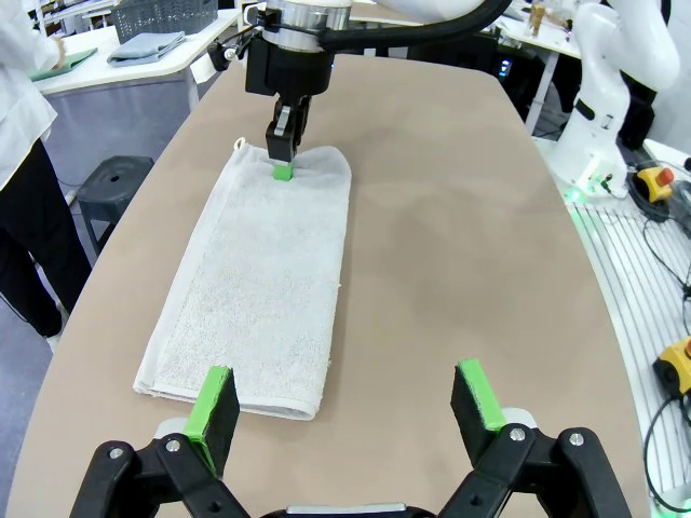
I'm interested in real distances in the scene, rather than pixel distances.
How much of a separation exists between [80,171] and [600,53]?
8.319 ft

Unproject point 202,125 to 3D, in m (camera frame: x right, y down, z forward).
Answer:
(-0.233, -0.229, 0.584)

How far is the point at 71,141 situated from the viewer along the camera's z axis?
5.893 ft

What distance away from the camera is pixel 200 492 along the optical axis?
0.236 ft

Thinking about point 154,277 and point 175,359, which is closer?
point 175,359

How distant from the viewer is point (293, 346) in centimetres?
34.4

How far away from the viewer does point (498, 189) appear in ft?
1.674

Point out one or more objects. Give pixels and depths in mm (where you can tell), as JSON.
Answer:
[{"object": "folded grey-blue towel", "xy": [145, 46], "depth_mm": 783}, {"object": "dark grey mesh basket", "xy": [162, 16]}]

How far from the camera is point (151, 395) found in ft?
0.995

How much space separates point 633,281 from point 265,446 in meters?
0.698

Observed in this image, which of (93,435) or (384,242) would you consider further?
(384,242)

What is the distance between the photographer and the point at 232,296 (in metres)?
0.375

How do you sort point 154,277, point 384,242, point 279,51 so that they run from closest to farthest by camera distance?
1. point 279,51
2. point 154,277
3. point 384,242

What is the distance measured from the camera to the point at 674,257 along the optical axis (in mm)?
654

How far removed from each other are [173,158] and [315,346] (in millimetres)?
371

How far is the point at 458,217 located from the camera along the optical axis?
1.531 ft

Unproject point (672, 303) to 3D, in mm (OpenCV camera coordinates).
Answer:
(642, 75, 572)

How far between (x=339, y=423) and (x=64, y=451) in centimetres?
25.2
